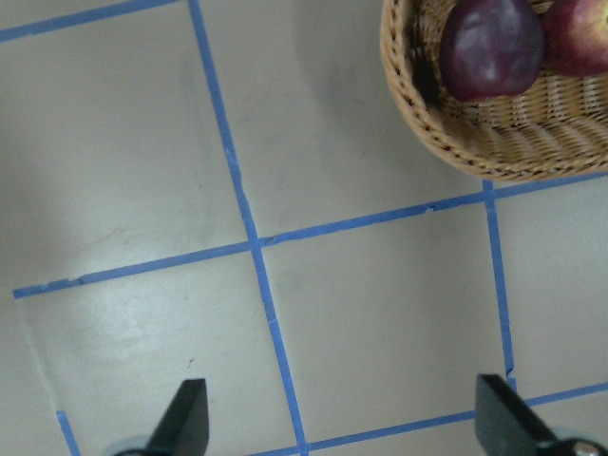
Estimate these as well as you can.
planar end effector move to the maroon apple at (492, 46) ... Right 0.135m; up 0.180m
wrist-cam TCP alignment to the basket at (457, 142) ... Right 0.111m; up 0.104m
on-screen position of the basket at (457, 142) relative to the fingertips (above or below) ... Above
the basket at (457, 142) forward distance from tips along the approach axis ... 0.213m
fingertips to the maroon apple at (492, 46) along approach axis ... 0.211m
